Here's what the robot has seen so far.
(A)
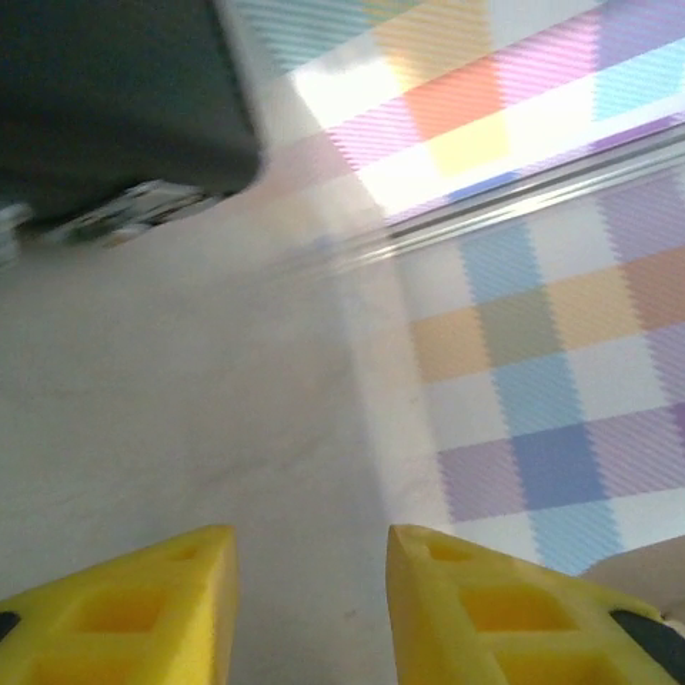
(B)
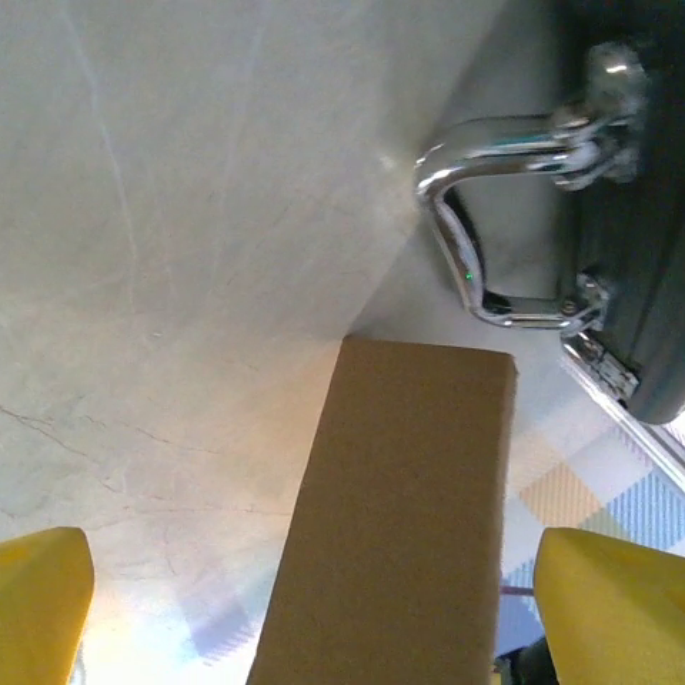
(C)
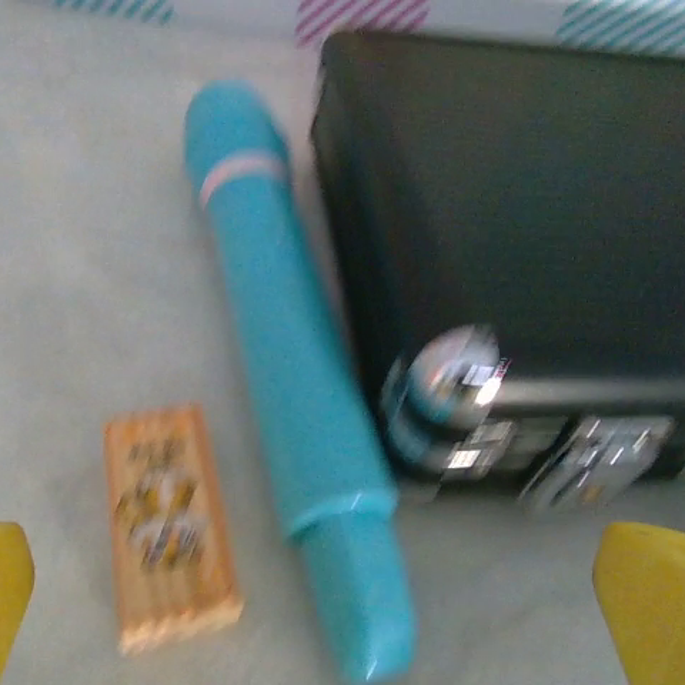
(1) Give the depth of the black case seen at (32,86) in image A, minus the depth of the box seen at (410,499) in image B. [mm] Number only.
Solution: -41
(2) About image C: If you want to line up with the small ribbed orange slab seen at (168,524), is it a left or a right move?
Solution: left
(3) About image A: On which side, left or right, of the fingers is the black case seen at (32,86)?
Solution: left
